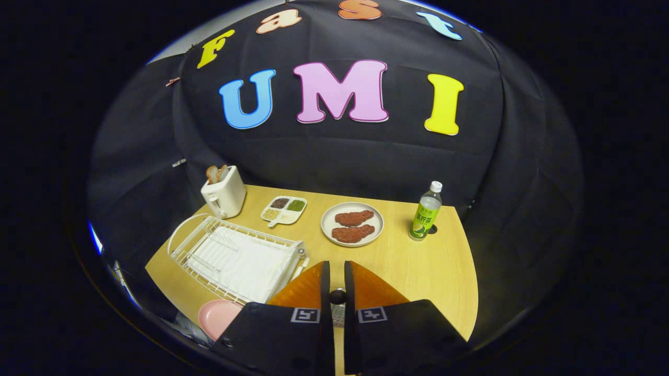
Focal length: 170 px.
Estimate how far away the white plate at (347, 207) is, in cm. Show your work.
True size ≈ 19.5 cm
Opposite edges: (321, 224), (383, 224)
Apparent size = 383 - 321 = 62 px
Distance from the camera = focal length · true size / apparent size = 170 · 19.5 / 62 = 53.5 cm
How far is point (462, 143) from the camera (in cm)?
55.9
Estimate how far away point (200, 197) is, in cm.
88.5
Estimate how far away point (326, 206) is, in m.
0.631
